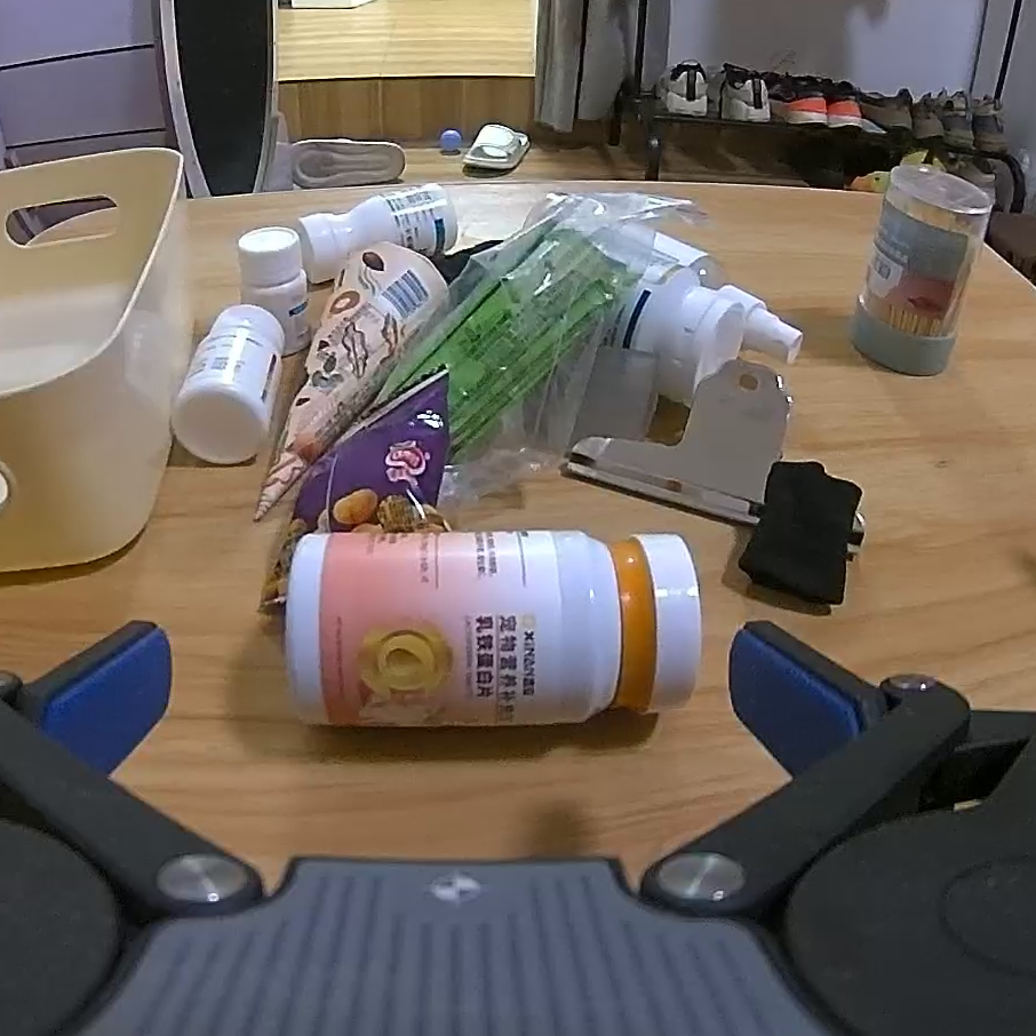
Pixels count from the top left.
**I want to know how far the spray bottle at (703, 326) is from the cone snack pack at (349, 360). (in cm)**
Approximately 12.3 cm.

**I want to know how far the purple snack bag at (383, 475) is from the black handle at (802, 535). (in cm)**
Approximately 12.5 cm.

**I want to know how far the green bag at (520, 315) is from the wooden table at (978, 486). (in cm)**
Approximately 18.5 cm.

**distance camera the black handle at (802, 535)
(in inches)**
The depth is 9.4 in.

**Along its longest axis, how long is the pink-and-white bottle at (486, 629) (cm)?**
9.3 cm, roughly.

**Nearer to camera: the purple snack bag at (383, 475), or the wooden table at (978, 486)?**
The purple snack bag.

